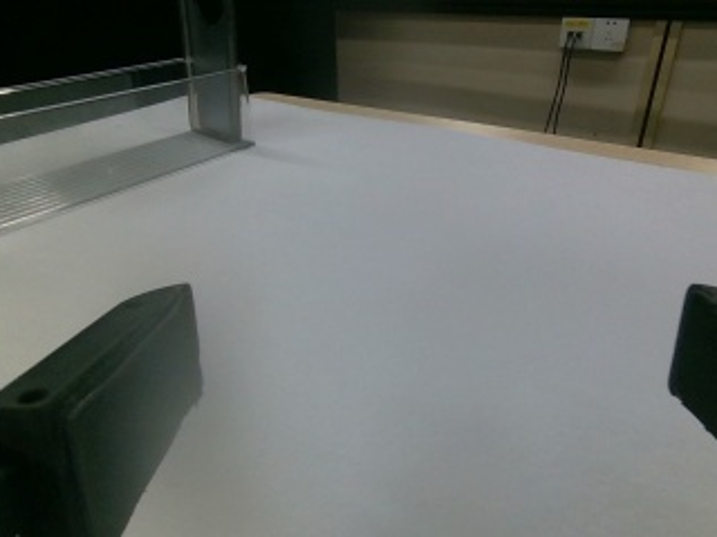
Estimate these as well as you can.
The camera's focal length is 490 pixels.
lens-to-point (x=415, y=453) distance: 171 mm.
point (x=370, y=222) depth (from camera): 325 mm.
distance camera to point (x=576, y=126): 1414 mm.
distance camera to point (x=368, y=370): 207 mm.
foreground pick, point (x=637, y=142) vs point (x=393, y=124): Point (x=393, y=124).
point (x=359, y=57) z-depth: 1717 mm.
